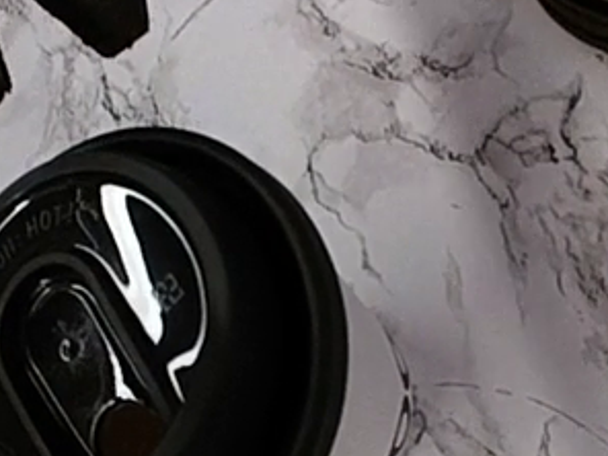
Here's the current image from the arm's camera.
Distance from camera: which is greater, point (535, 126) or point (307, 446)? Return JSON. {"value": "point (535, 126)"}
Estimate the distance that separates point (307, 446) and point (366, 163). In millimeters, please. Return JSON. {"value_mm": 155}
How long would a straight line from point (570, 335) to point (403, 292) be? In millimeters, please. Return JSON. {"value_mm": 56}
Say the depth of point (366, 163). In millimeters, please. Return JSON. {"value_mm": 249}
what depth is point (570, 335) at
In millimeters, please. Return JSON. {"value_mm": 204}
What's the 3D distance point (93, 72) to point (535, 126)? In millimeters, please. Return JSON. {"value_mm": 201}
